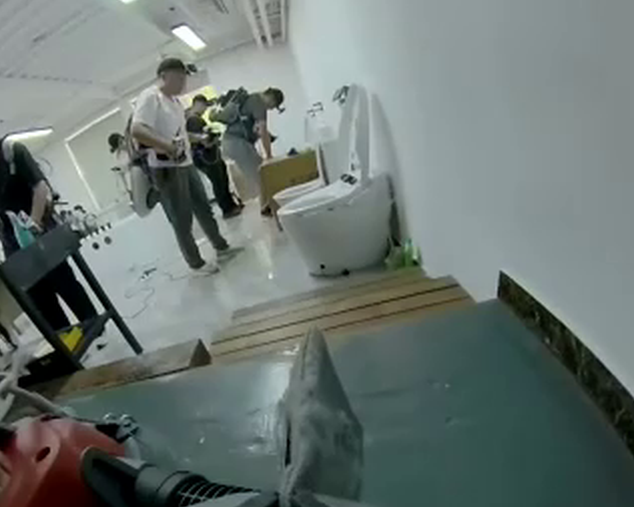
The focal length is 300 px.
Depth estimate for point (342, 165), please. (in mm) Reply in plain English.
I'd say 2180 millimeters.
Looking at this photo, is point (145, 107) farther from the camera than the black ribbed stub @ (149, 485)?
yes
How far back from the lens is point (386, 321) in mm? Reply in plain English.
Close to 1012 millimeters.
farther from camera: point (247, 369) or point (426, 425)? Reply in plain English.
Point (247, 369) sits farther back.
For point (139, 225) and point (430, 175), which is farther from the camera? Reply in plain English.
Point (139, 225) is further away.
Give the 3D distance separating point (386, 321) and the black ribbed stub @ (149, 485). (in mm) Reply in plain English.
The distance is about 953 millimeters.
